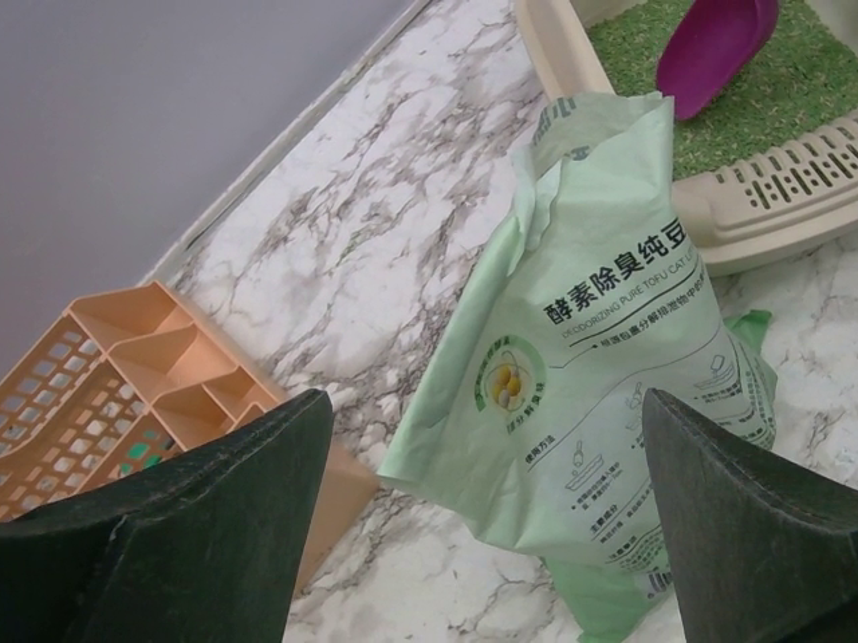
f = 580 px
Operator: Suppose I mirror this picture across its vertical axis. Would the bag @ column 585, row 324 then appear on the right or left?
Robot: Left
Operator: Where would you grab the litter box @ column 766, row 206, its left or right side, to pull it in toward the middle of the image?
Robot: Left
